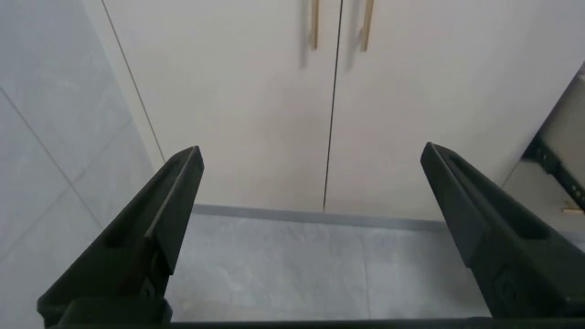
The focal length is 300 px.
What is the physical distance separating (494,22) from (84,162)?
717 millimetres

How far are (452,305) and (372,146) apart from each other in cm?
47.7

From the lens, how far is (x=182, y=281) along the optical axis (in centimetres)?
81.3

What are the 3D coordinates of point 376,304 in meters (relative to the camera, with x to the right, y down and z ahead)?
(0.221, 0.348, 0.771)

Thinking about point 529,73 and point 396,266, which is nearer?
point 529,73

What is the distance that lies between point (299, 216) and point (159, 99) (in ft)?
1.699

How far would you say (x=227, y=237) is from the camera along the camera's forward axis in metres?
0.905

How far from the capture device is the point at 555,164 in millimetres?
558

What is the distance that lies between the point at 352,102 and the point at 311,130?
0.345 feet

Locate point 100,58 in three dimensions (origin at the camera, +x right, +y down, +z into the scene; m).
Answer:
(-0.344, -0.201, 0.544)

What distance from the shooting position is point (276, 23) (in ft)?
1.631

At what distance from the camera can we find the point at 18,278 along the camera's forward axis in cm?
42.3

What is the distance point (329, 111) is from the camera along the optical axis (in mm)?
608

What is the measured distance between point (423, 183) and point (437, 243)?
277mm

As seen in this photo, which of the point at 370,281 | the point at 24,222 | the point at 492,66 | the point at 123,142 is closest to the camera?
the point at 24,222

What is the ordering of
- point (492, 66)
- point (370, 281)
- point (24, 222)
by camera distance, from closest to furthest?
1. point (24, 222)
2. point (492, 66)
3. point (370, 281)

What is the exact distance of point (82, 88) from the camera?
20.09 inches

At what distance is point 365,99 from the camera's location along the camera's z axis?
579 millimetres

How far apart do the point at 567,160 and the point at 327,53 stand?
466mm

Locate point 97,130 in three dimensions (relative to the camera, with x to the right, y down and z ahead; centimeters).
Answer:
(-35.4, -7.2, 55.2)

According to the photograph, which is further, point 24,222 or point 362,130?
point 362,130

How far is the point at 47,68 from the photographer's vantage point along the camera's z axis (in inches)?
17.44

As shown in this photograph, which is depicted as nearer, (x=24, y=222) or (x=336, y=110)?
(x=24, y=222)
